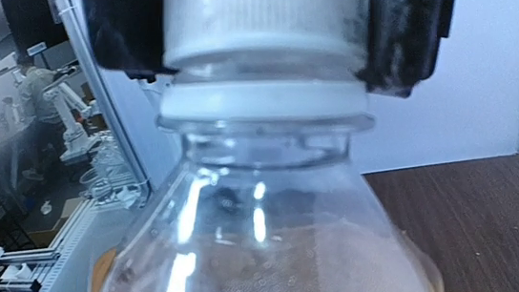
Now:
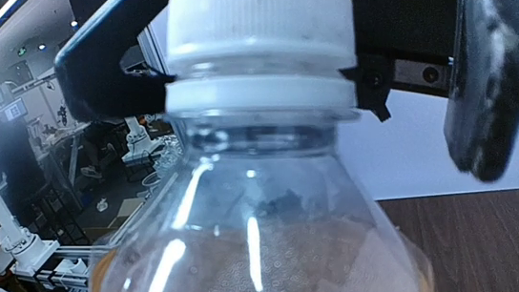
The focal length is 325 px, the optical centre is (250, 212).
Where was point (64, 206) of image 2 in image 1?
[8, 212]
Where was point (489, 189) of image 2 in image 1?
[425, 163]
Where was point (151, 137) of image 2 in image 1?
[88, 134]
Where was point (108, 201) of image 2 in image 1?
[51, 203]
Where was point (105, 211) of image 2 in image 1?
[49, 213]
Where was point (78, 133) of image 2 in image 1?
[17, 135]
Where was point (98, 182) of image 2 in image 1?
[41, 184]
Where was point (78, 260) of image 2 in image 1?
[22, 266]
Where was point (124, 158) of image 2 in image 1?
[62, 157]
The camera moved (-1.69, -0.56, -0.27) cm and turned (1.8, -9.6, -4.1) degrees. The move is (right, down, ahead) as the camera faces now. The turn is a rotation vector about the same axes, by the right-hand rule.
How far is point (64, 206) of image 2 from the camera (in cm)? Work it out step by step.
In image 1: (8, 212)
Lens distortion: too large to triangulate
Estimated depth ≈ 309.7 cm
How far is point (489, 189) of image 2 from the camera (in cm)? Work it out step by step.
In image 1: (425, 163)
Lens distortion: too large to triangulate
Estimated depth ≈ 58.5 cm
